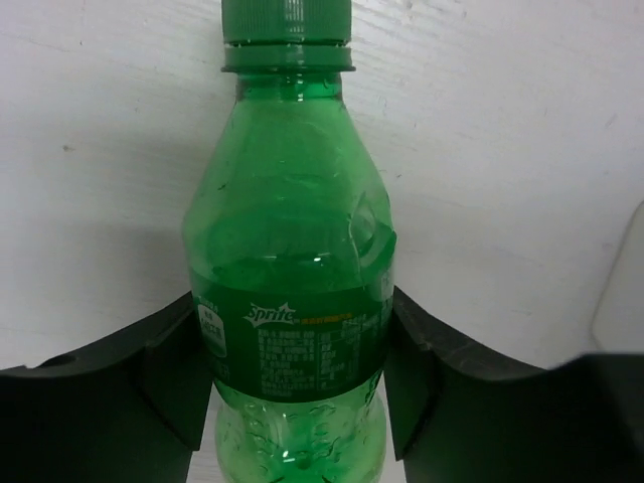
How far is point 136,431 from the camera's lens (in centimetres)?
7.7

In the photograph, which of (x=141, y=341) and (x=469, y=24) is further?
(x=469, y=24)

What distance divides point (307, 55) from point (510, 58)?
84 millimetres

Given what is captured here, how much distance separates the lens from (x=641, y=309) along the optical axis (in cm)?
16.0

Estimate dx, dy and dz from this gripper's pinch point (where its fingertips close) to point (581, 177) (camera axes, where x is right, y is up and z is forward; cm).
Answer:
(10.8, 4.3, 0.1)

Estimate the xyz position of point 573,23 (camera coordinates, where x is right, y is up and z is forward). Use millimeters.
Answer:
(84, 72, 127)

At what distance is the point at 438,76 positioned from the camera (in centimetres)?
12.8

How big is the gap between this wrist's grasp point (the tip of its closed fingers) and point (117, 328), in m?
0.072

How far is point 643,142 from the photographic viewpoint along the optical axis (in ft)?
0.487

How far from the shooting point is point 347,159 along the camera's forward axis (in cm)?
9.1

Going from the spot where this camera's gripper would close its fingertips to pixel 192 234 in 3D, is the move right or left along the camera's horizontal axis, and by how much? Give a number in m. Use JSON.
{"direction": "left", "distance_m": 0.024}

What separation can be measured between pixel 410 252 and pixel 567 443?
0.374 feet

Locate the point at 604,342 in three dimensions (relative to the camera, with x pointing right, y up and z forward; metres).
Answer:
(0.132, -0.044, 0.177)

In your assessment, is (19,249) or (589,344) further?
(589,344)

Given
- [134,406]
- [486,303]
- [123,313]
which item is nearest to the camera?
[134,406]

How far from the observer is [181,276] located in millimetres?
145

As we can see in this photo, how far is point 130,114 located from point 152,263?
51 millimetres

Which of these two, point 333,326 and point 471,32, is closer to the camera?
point 333,326

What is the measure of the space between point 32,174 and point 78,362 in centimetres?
8.0

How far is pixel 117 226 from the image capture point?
0.439 feet

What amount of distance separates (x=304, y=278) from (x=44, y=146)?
95 mm

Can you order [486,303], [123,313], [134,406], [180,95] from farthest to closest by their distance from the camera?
[486,303]
[123,313]
[180,95]
[134,406]

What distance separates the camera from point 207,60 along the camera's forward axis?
0.383 feet

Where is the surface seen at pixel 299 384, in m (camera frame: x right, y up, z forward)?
(-0.004, -0.034, 0.096)

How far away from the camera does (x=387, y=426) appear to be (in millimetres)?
189

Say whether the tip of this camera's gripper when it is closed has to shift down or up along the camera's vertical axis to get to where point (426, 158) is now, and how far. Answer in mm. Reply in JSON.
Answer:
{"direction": "up", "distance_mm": 47}

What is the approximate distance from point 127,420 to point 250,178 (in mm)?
54
